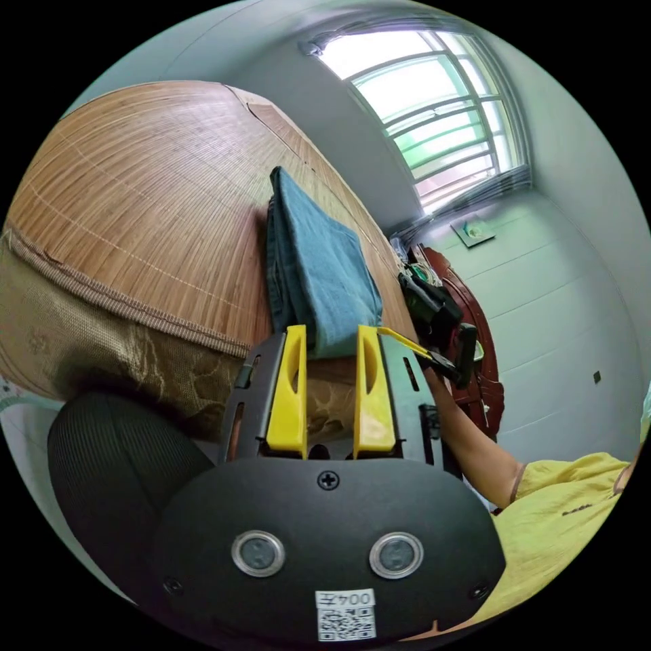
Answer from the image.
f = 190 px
Range to the spot at pixel [168, 356]? (Unit: millimetres) No need to be exact. Return JSON.
Answer:
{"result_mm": 99}
camera to the spot at pixel [381, 170] distance pls
(Unit: millimetres) No need to be exact. Return JSON.
Answer:
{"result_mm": 1449}
Now find how far the spot at pixel [193, 255] is from the spot at pixel [307, 317]. (Unit: millimetres) No need to be exact. Return JSON.
Answer:
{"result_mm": 111}
So how far away from us is the spot at pixel [218, 270] in this picture? (Unit: millimetres) No need to be exact. Return JSON.
Answer:
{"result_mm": 143}
What's the z-distance of the spot at pixel [195, 402] from the camera? (Unit: millimetres) No need to be exact. Return JSON.
Answer:
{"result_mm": 116}
What distance separates the spot at pixel [307, 317] from the camera? (Unit: millimetres) No need to be exact. Return JSON.
Answer:
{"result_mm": 165}
